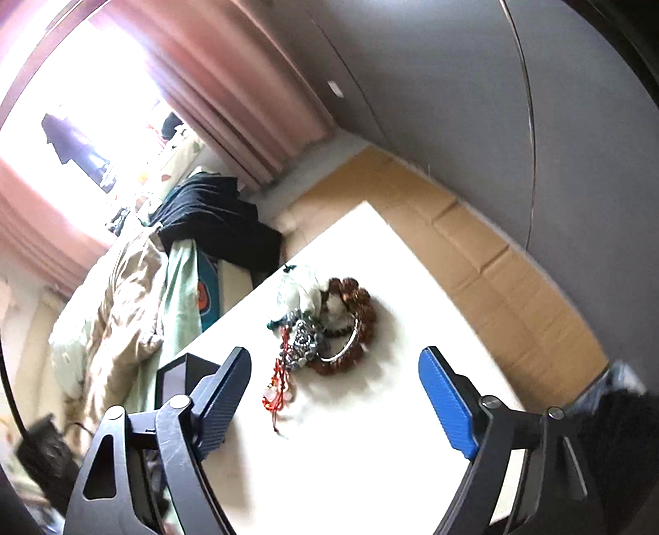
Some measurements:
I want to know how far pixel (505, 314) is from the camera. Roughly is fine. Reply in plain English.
Looks like 0.54m.
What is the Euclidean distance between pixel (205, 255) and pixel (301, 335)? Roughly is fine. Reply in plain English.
My estimate is 0.71m.
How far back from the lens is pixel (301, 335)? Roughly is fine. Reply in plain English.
Depth: 0.25m.
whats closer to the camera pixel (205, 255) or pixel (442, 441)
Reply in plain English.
The closer one is pixel (442, 441).
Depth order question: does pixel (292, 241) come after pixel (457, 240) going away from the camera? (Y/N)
Y
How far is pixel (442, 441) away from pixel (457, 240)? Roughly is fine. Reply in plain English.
Somewhere around 0.68m.
